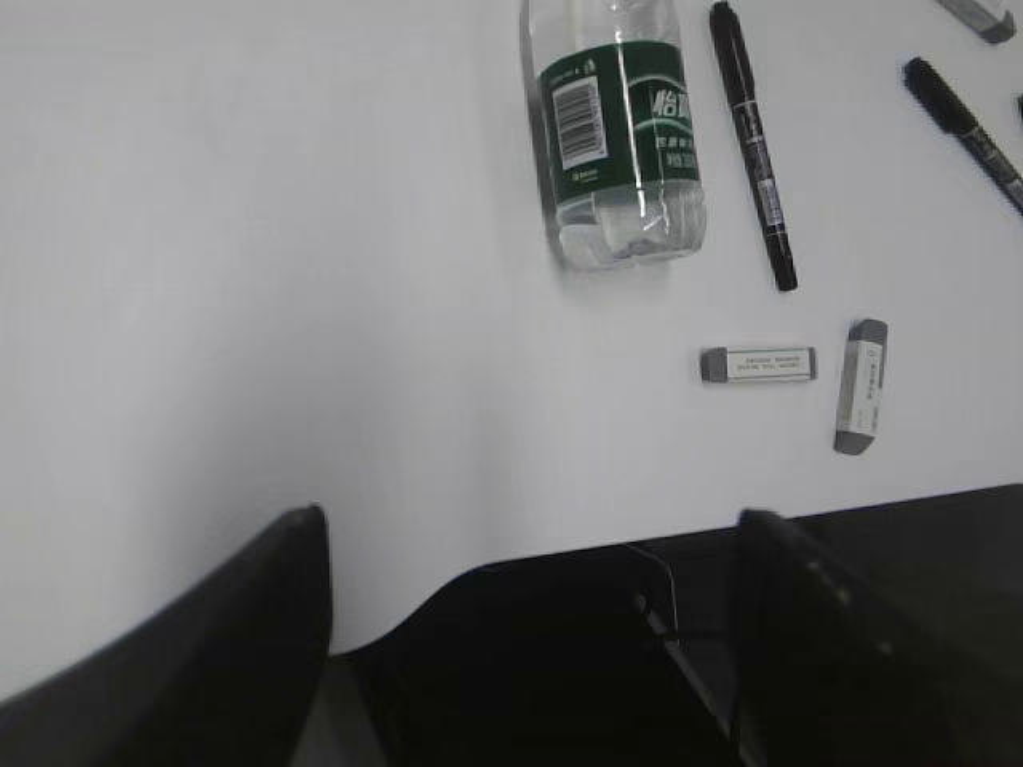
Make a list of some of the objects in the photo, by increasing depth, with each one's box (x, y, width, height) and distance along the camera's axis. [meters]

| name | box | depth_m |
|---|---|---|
| clear plastic water bottle | [529, 0, 178, 270] | 0.291 |
| small gray eraser | [700, 347, 29, 37] | 0.354 |
| black marker pen | [710, 2, 88, 290] | 0.365 |
| small gray eraser | [834, 320, 55, 135] | 0.385 |
| black marker pen | [903, 58, 120, 156] | 0.407 |

